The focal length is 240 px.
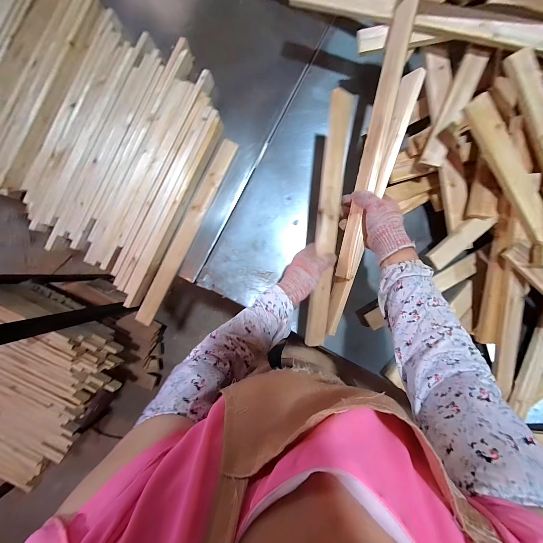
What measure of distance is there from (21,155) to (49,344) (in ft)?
1.825

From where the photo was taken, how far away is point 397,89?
0.408 m

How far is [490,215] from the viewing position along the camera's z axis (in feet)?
1.529

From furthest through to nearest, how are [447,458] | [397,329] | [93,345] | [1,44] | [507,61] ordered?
[93,345] > [1,44] > [507,61] > [397,329] > [447,458]

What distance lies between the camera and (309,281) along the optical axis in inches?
16.89

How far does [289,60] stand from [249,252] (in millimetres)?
495

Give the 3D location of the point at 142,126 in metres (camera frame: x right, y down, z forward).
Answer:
(-0.309, -0.349, 0.566)

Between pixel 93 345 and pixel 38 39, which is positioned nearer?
pixel 38 39

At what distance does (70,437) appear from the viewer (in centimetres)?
87.8

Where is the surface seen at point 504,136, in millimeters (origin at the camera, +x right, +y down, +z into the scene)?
(406, -235, 411)

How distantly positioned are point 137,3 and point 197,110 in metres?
0.340

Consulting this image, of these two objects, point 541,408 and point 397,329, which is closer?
point 397,329

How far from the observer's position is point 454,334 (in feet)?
1.029

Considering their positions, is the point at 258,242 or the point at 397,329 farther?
the point at 258,242

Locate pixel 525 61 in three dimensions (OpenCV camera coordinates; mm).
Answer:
(427, -353, 395)

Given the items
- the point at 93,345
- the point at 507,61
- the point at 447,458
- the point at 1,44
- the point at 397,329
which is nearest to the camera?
the point at 447,458

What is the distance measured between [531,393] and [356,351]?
0.368 meters

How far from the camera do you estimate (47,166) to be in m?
0.583

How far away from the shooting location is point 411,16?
15.51 inches

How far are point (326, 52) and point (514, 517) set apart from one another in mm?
824

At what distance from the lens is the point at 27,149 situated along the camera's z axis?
0.575 metres

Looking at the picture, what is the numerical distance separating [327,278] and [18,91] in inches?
32.50

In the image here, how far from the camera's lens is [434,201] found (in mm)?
533
